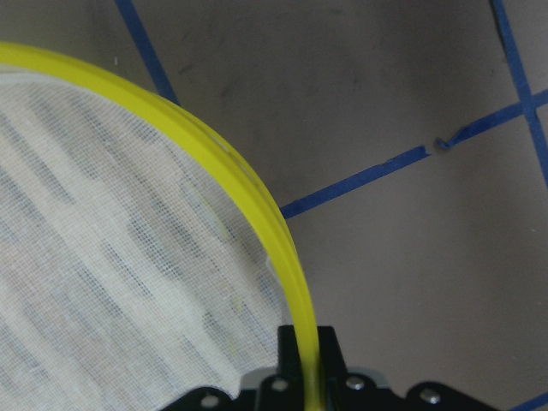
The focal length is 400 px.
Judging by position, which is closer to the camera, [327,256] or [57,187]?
[57,187]

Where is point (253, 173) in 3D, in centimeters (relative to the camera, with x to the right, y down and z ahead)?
(-1.0, -1.2, 15.7)

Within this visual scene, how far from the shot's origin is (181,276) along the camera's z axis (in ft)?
0.532

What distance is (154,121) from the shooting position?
11.5 centimetres

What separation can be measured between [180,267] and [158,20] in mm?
186

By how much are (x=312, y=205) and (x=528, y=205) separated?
0.556 feet

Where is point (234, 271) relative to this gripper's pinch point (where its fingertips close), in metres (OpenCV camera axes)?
(-0.029, -0.032, 0.003)

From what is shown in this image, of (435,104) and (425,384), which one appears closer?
(425,384)

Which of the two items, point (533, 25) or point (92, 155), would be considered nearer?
point (92, 155)

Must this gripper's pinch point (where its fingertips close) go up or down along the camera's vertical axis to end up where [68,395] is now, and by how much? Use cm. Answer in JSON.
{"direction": "down", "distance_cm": 2.3}

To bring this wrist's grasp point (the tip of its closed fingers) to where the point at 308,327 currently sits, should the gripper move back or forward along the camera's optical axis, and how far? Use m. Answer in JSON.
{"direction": "back", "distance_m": 0.031}

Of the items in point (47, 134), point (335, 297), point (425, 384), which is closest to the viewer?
point (425, 384)

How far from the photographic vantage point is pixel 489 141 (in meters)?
0.295

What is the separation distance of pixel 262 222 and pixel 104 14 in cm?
22.1

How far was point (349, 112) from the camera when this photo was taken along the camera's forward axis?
284 mm

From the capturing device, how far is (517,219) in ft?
1.006

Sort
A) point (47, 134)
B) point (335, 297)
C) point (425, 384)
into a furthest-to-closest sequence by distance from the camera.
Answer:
point (335, 297) > point (47, 134) > point (425, 384)

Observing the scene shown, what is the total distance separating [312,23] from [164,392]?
241 mm

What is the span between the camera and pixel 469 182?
11.77 inches

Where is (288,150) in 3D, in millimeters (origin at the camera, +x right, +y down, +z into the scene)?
(6, -38, 285)

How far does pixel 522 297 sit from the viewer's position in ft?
1.043

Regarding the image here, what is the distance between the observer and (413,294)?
31.0cm

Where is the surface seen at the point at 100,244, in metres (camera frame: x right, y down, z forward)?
(-0.071, 0.017, 0.158)

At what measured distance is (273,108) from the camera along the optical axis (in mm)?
280

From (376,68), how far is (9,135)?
0.227 meters

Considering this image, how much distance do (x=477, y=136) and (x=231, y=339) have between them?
0.235 m

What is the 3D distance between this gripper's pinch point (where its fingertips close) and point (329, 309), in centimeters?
15.2
